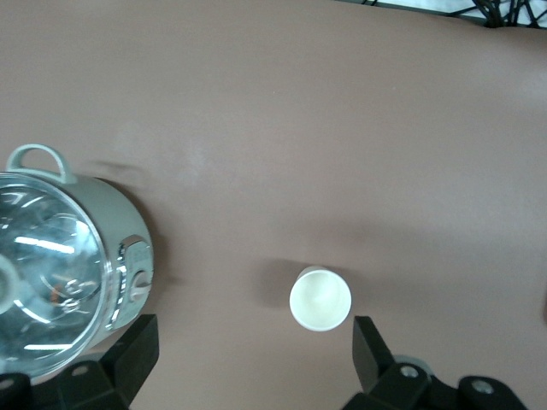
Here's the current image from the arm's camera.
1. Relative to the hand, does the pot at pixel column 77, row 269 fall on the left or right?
left
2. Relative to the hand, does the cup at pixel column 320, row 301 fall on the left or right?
right
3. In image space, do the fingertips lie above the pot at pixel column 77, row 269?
no
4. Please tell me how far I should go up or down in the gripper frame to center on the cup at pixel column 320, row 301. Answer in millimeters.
78 millimeters down
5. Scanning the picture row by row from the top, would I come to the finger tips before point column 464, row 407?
yes
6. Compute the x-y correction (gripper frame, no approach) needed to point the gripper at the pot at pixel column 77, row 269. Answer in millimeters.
269 millimeters left, 49 millimeters down
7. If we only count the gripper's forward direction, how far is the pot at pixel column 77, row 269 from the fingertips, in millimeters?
294 millimeters
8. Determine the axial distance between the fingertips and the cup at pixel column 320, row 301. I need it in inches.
9.9 inches
